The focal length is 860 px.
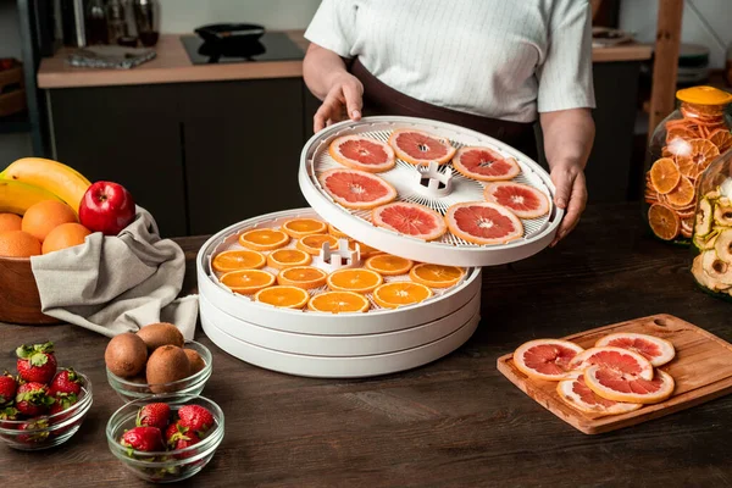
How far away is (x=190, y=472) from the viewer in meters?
1.03

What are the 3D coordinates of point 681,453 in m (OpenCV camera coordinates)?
(0.41, 0.27, 1.11)

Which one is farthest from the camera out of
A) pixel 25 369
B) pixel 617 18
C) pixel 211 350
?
pixel 617 18

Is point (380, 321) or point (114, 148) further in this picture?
point (114, 148)

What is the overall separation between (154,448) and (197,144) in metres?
2.25

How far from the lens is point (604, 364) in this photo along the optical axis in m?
1.25

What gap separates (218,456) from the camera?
1086 mm

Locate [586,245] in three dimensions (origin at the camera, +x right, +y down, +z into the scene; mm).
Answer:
(453, 4, 1760)

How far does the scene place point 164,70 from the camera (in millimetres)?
2996

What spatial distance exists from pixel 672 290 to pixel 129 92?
2.10 meters

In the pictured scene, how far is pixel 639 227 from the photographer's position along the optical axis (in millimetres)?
1847

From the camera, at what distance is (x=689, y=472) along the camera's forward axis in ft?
3.50

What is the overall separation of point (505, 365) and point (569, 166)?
0.48m

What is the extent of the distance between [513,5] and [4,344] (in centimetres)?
116

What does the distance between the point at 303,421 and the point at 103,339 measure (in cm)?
41

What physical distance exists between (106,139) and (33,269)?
180cm

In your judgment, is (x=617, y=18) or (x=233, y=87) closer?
(x=233, y=87)

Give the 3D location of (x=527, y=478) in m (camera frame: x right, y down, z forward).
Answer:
(0.20, 0.29, 1.05)

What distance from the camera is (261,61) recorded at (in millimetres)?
3086

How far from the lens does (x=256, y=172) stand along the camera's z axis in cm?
323

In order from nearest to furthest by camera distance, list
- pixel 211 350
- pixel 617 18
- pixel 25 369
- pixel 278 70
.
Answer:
pixel 25 369, pixel 211 350, pixel 278 70, pixel 617 18

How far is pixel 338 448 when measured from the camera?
1104 millimetres

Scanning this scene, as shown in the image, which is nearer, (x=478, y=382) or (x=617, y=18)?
(x=478, y=382)
